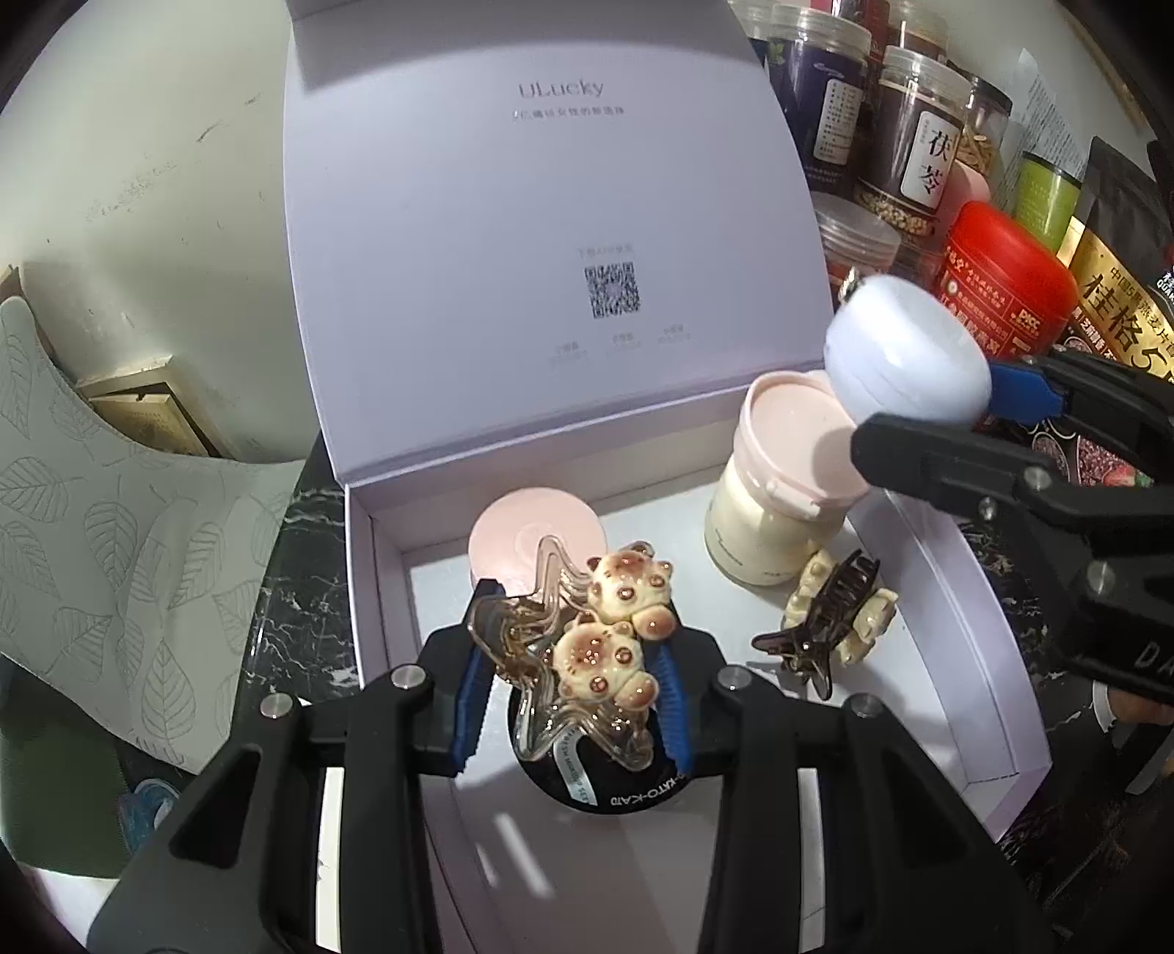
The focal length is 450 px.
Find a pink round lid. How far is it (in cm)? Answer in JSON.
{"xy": [513, 535], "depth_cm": 16.1}
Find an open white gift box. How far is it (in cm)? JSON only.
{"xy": [382, 587], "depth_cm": 15.3}
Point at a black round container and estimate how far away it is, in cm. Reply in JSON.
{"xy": [608, 778], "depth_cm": 11.3}
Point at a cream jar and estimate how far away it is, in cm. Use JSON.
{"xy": [771, 514], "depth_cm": 14.6}
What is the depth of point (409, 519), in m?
0.173
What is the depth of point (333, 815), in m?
0.117
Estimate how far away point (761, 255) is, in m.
0.163
